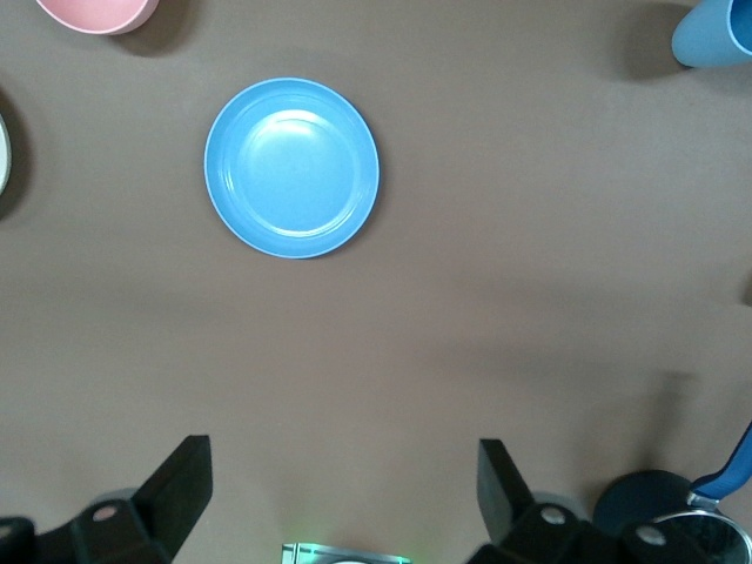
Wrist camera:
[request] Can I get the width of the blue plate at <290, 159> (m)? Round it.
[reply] The blue plate at <290, 159>: about 0.20 m.
